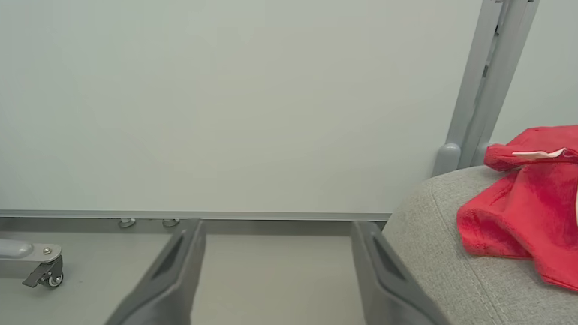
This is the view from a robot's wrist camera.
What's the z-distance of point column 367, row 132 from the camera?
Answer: ~666 mm
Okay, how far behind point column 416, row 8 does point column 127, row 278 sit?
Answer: ~116 mm
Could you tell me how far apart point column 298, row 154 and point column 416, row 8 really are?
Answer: ~293 mm
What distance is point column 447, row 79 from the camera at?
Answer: ~622 mm
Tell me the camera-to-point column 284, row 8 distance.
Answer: ~567 mm
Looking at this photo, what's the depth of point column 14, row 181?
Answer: ~711 mm
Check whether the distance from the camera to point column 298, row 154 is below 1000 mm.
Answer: Yep
